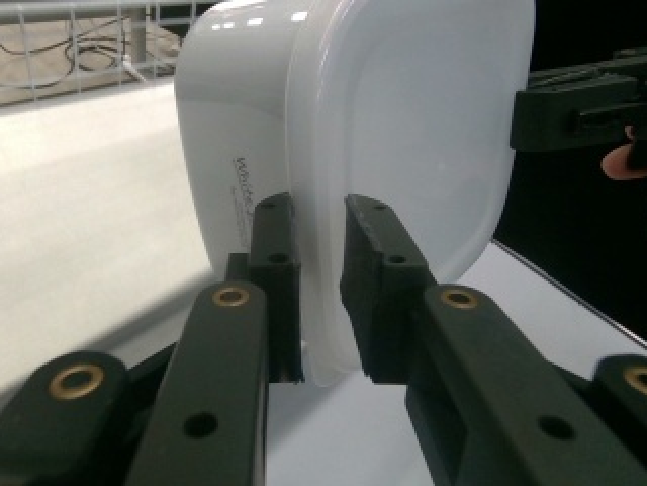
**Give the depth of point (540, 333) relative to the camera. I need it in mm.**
Estimated at 519 mm.

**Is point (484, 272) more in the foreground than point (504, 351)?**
No.

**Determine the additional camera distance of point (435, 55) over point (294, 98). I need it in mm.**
Something like 39 mm.

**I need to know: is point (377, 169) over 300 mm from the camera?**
No.

